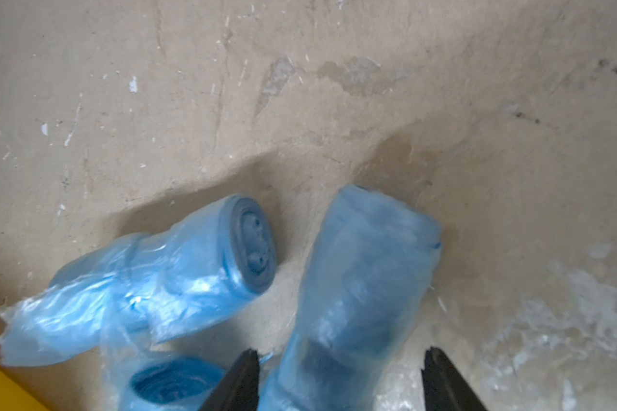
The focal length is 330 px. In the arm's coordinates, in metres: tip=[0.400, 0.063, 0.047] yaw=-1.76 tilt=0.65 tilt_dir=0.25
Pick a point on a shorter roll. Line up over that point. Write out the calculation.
Shorter roll: pixel (164, 400)
Spot straight below the gripper: (344, 362)
Offset right in the picture ≈ -0.072 m
Offset up in the picture ≈ -0.023 m
Picture right, in the arm's axes = (cos(yaw), sin(yaw)) = (cos(-1.76), sin(-1.76)) = (-0.188, -0.982)
Picture up, in the arm's axes = (-sin(yaw), cos(yaw)) = (0.982, -0.188)
Move = offset right × picture right + offset up × picture up = -0.072 × (-0.188, -0.982) + (-0.023) × (0.982, -0.188) = (-0.009, 0.075) m
Goal = tip + move = (0.400, 0.063) + (-0.009, 0.075) = (0.391, 0.138) m
Distance to move = √((-0.009)² + 0.075²) = 0.076 m
Lined up already (within 0.02 m)? 0.076 ≥ 0.02, so no
